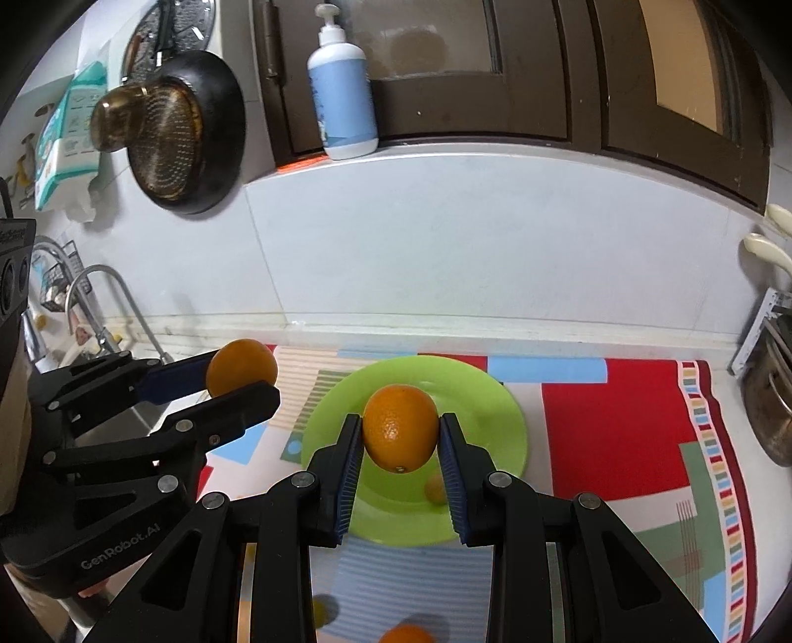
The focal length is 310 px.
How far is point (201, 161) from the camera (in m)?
0.232
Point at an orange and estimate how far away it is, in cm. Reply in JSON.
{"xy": [400, 416], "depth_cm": 10.6}
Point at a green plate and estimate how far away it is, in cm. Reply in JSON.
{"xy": [391, 512], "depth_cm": 23.0}
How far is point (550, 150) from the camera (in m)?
0.245
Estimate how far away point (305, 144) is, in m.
0.309
